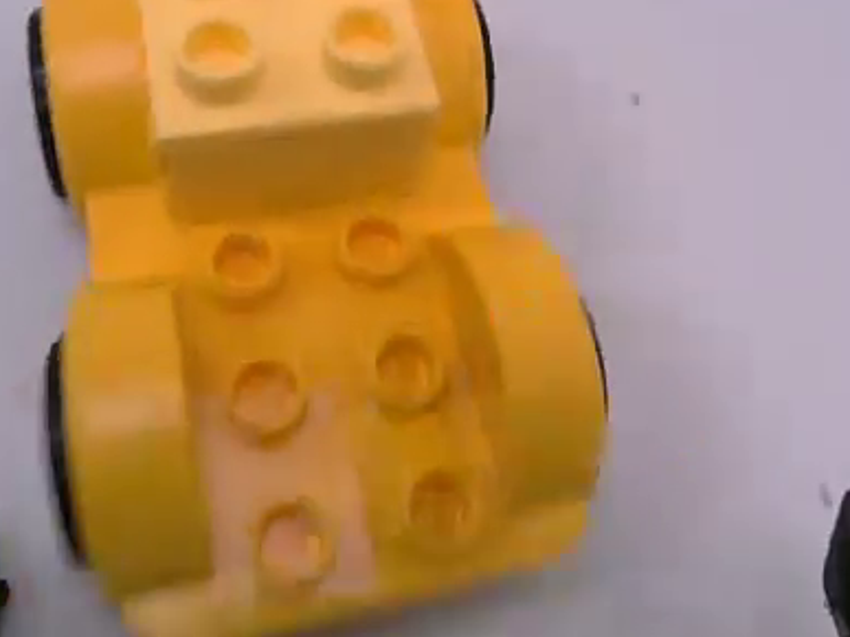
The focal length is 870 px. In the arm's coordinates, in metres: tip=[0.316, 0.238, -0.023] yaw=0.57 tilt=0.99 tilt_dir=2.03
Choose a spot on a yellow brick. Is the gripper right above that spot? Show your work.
Yellow brick: pixel (284, 110)
Spot straight below the gripper: (411, 545)
Gap right in the image: about -0.017 m
Gap up in the image: about 0.042 m
Image right, in the arm's axes = (cos(yaw), sin(yaw)) = (cos(0.57), sin(0.57)) = (0.842, 0.540)
Image up, in the arm's axes = (-sin(yaw), cos(yaw)) = (-0.540, 0.842)
Move = gap right * image right + gap up * image up = -0.017 * (0.842, 0.540) + 0.042 * (-0.540, 0.842) = (-0.037, 0.026) m
New position = tip + move = (0.316, 0.238) + (-0.037, 0.026) = (0.279, 0.264) m
Distance to move = sqrt((-0.037)^2 + 0.026^2) = 0.045 m
Lined up (within 0.02 m)? 0.045 >= 0.02, so no
